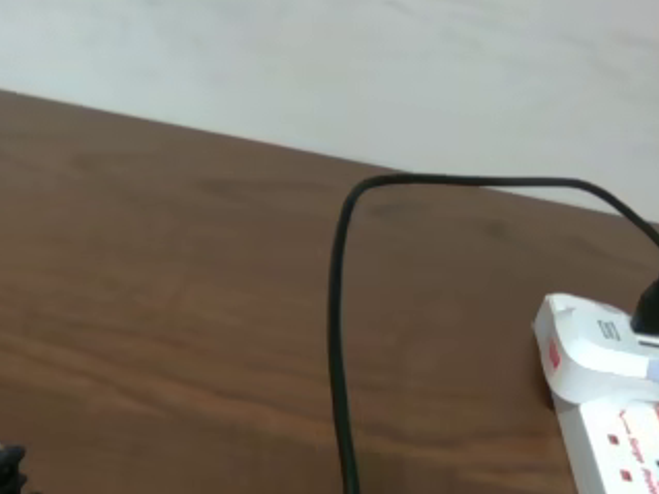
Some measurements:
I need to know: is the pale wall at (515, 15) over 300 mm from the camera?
Yes.
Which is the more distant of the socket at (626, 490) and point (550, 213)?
Point (550, 213).
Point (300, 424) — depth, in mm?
328 mm.
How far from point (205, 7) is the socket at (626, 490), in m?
0.484 m.
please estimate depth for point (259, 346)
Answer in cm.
37.4 cm.
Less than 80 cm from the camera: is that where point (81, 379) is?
Yes.
